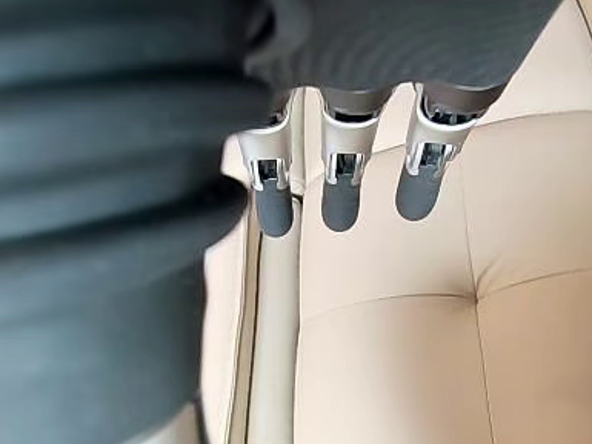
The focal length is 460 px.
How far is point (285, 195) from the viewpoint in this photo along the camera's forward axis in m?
0.16

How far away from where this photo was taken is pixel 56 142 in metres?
0.04

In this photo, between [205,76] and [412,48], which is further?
[412,48]

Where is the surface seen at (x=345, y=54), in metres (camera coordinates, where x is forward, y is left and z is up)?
(0.075, -0.008, 0.026)

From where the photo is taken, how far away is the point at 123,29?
0.04m

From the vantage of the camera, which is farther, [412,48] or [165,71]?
[412,48]

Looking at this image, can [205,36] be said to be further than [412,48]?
No

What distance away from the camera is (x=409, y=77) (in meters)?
0.08

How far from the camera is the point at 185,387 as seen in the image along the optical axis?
6.2 centimetres

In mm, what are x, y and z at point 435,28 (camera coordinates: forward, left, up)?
(72, -21, 29)

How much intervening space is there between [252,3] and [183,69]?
0.01m

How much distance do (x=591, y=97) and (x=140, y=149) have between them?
59.0 cm

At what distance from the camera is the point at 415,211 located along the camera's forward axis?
0.593 ft

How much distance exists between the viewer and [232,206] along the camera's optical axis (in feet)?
0.20

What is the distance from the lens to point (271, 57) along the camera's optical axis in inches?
2.53

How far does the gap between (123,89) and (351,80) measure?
4.5cm

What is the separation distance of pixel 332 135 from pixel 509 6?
0.09 meters

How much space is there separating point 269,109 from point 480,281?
458 mm

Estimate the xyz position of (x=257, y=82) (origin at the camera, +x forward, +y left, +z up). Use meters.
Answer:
(0.060, 0.005, 0.017)

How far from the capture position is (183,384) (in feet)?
0.20
